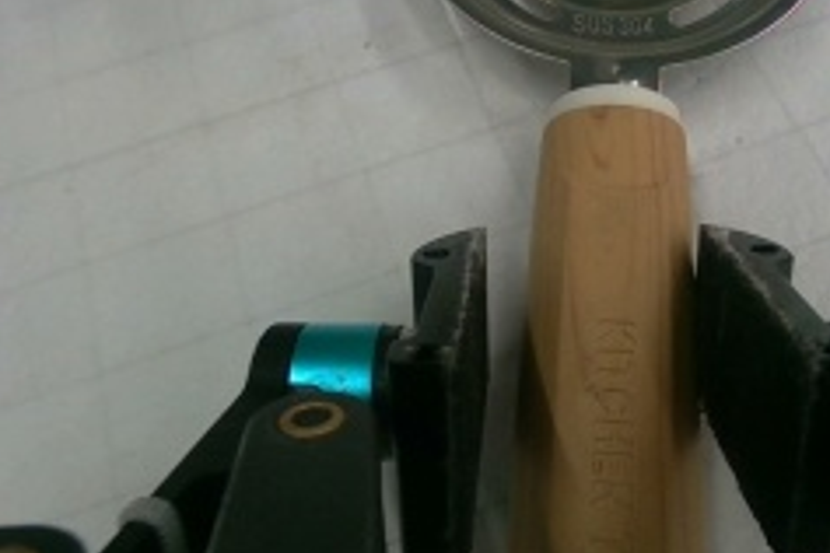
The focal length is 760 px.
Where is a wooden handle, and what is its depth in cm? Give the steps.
Position in the image: (611, 519)
Edge pixels: (523, 395), (691, 395)
Apparent size = 691 − 523 = 168 px
Real size ≈ 1.8 cm
Depth = focal length × real size ÷ apparent size = 760 × 1.8 ÷ 168 = 8.1 cm
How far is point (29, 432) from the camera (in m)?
0.112
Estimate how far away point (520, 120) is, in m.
0.131
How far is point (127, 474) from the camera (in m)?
0.109
